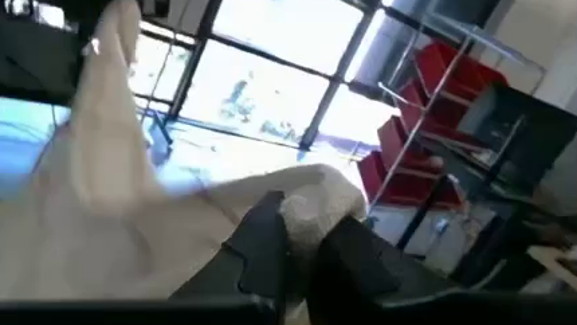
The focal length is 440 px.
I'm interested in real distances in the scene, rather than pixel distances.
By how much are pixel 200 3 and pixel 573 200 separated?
2.833 metres

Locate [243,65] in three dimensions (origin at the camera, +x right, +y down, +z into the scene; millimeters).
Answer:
(-405, -862, 3783)

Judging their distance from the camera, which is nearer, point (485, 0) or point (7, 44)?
point (7, 44)

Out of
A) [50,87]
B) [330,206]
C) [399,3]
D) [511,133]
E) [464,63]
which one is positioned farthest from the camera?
[399,3]

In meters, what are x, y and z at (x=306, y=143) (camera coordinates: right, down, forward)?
(0.166, -0.196, 4.302)

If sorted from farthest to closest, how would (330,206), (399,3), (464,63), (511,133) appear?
(399,3)
(464,63)
(511,133)
(330,206)

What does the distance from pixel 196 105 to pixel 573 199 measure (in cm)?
282.7

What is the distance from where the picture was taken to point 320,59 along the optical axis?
13.027 feet

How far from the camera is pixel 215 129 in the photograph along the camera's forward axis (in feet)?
13.005

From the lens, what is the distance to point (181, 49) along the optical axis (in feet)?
11.407

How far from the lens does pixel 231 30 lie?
11.732ft

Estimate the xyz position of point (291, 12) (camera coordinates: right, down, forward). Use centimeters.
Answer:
(2.2, -128.8, 367.8)

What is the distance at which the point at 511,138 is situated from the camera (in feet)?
8.244

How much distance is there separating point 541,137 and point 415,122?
0.989 m

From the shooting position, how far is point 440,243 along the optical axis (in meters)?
3.230

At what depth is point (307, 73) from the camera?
4.004 meters

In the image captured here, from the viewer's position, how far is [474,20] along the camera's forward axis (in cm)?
418.0

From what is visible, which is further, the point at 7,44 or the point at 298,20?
the point at 298,20

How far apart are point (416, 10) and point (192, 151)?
238.7cm

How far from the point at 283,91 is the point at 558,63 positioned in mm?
2357

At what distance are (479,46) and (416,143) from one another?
108.0cm

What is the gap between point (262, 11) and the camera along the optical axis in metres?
3.588
